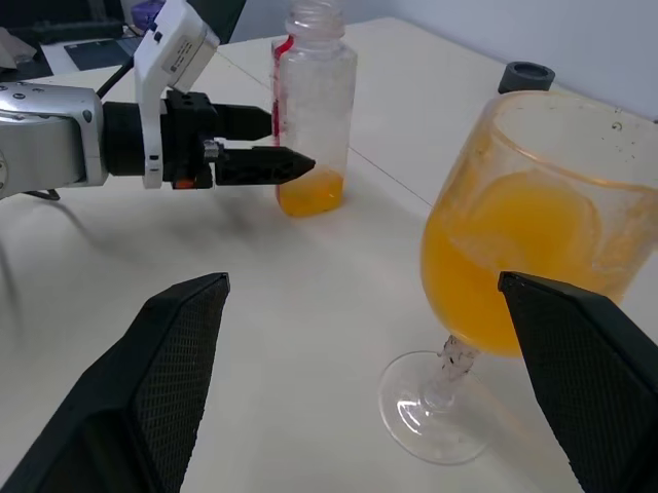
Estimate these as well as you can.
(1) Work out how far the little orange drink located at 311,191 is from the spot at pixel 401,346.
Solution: It comes to 14.5 centimetres.
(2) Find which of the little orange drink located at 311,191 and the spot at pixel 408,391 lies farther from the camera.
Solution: It's the little orange drink located at 311,191.
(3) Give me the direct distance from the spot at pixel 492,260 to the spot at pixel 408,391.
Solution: Looks like 13.3 centimetres.
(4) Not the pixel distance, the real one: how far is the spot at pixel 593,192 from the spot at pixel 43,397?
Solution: 27.9 centimetres
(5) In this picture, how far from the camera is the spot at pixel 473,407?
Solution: Roughly 23.4 centimetres from the viewpoint.
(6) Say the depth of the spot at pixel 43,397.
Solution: Maybe 22.4 centimetres.
